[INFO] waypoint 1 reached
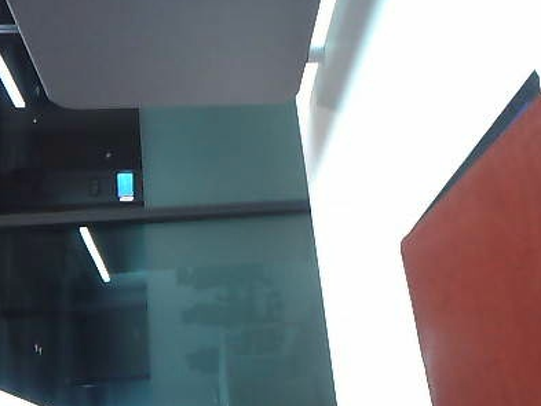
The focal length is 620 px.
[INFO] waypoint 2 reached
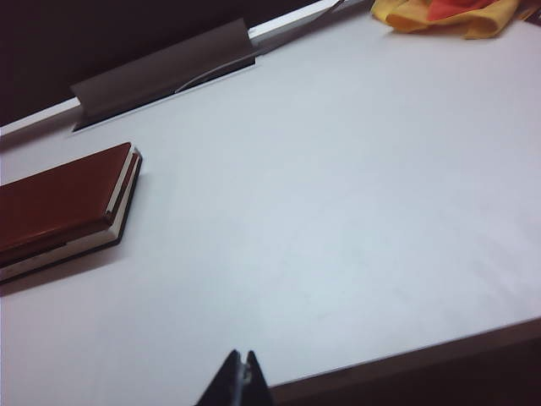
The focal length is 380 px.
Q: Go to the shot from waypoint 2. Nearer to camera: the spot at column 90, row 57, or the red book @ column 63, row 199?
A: the red book @ column 63, row 199
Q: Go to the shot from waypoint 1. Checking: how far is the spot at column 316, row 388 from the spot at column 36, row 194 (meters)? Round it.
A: ~1.7 m
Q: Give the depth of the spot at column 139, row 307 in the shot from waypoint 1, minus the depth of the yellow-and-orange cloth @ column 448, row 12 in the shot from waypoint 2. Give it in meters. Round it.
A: 2.6 m
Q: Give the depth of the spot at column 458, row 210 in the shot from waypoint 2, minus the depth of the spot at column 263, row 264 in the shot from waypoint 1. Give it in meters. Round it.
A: -2.8 m
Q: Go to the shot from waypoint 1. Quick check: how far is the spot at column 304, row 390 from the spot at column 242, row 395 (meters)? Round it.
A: ~0.3 m
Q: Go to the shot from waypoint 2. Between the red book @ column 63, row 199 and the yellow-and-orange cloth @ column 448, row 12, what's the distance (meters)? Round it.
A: ~0.6 m
